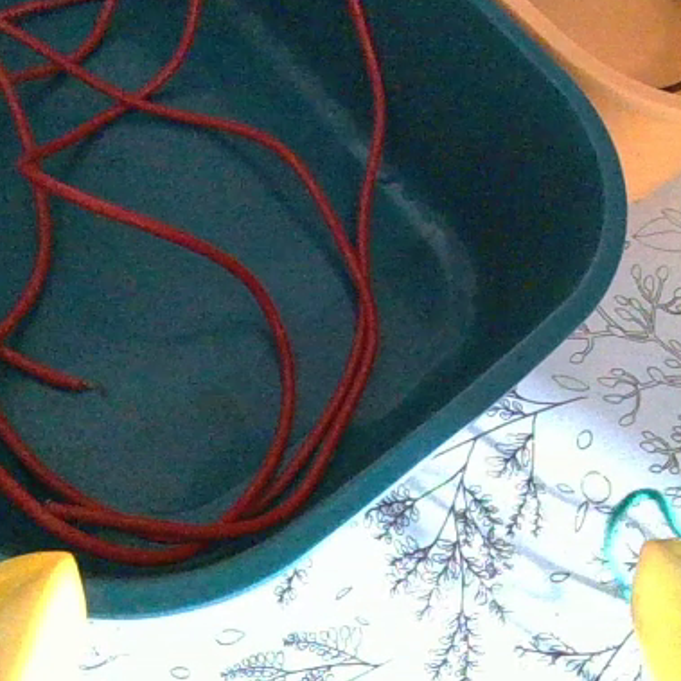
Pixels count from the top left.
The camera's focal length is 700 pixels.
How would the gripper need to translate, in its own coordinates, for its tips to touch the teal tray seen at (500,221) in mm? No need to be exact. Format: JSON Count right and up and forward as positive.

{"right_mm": 41, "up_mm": 13, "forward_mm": 117}

